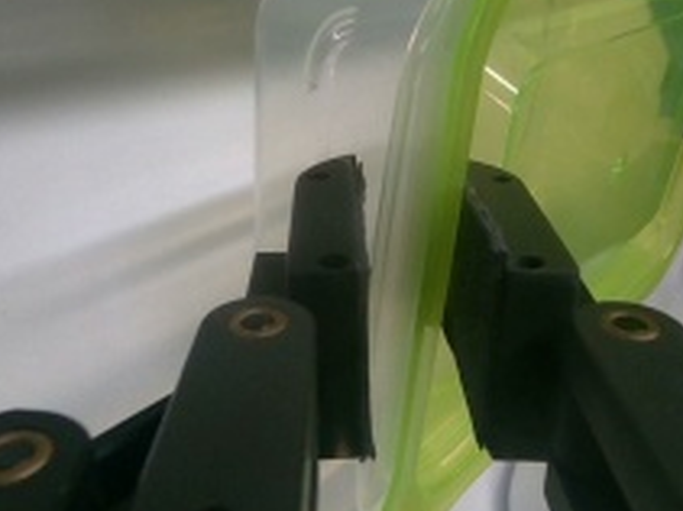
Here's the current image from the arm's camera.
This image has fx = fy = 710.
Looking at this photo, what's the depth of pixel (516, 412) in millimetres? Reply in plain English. Close to 88 millimetres.
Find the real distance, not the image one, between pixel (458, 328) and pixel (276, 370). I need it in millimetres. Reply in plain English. approx 37 millimetres
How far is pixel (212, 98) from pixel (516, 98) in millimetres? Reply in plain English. About 96 millimetres, straight-line.
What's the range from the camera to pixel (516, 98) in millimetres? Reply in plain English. 170 millimetres from the camera.
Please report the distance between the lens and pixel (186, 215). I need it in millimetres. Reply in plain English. It's 199 millimetres away.
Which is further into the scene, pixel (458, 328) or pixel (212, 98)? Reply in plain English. Pixel (212, 98), I'd say.
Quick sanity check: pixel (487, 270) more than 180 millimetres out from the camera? No
